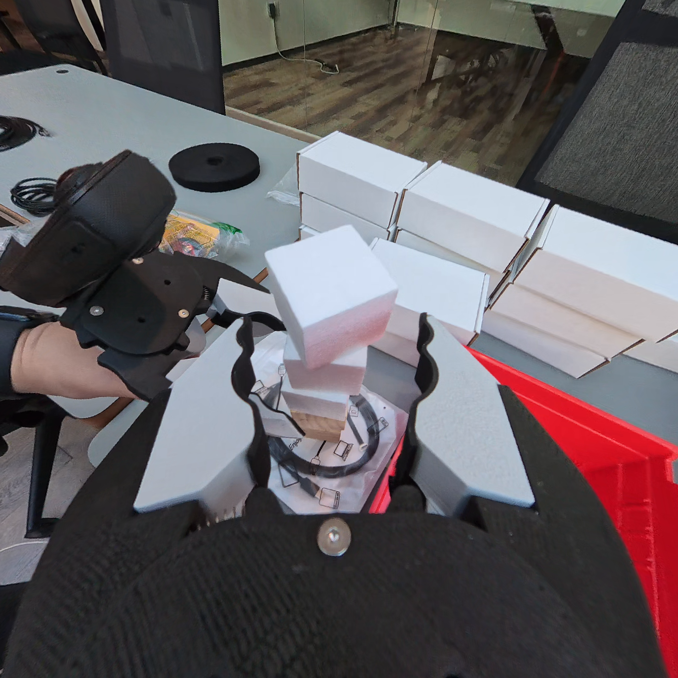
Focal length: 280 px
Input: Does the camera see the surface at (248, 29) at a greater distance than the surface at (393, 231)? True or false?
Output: True.
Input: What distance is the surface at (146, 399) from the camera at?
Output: About 16.0 centimetres.
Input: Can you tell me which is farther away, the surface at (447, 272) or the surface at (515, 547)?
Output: The surface at (447, 272).
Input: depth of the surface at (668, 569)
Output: About 21.0 centimetres.
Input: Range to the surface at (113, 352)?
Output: About 15.8 centimetres.
